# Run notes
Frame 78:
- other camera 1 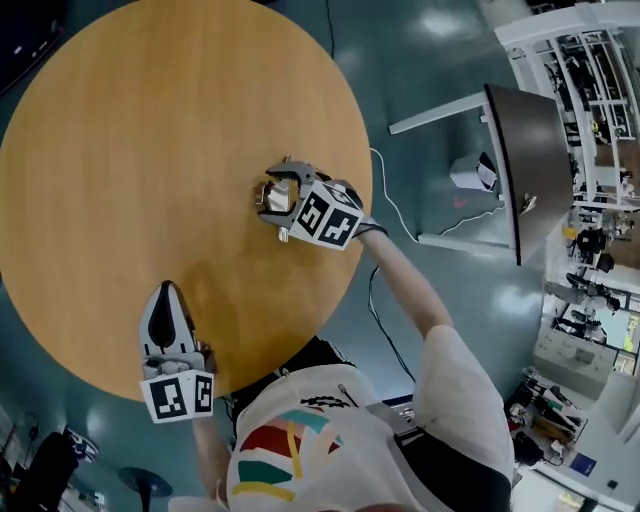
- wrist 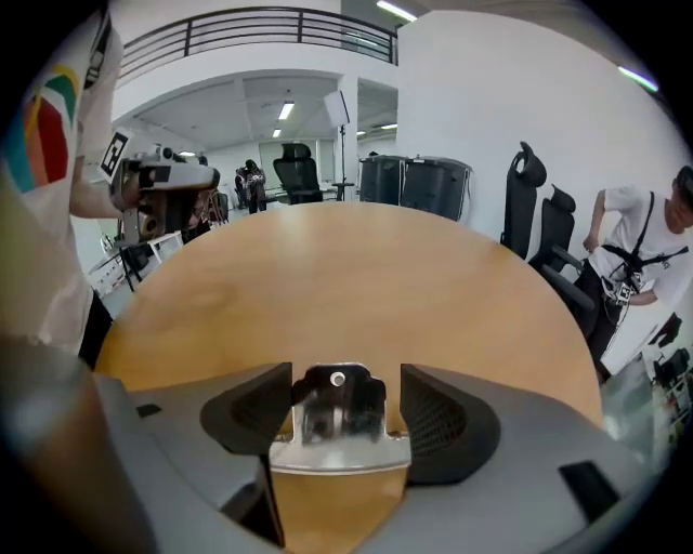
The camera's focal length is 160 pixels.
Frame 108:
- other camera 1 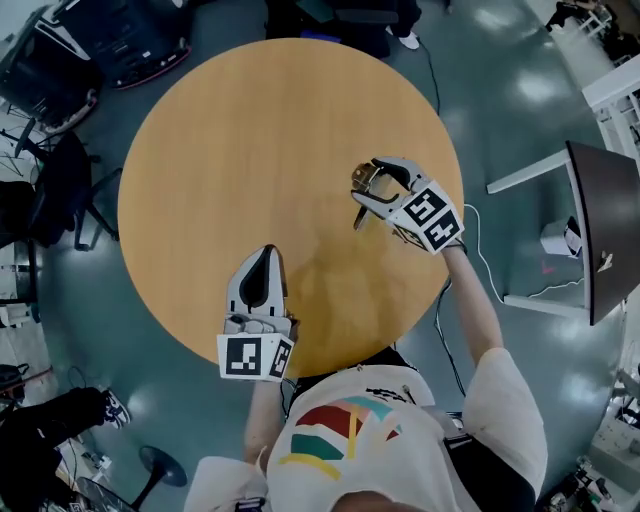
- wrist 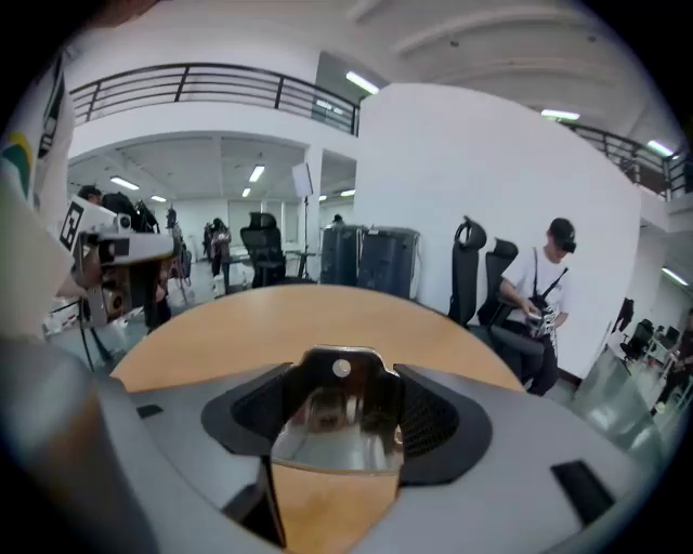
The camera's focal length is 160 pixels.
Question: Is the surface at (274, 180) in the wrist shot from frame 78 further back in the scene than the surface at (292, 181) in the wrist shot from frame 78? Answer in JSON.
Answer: {"estimate": true}

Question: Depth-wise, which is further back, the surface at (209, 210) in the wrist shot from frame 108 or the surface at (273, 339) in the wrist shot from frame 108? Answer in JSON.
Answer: {"estimate": "surface at (209, 210) in the wrist shot from frame 108"}

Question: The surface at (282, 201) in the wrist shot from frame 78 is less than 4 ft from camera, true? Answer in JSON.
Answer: {"estimate": false}

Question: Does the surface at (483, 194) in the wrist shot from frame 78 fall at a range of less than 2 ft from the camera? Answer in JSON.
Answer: {"estimate": false}

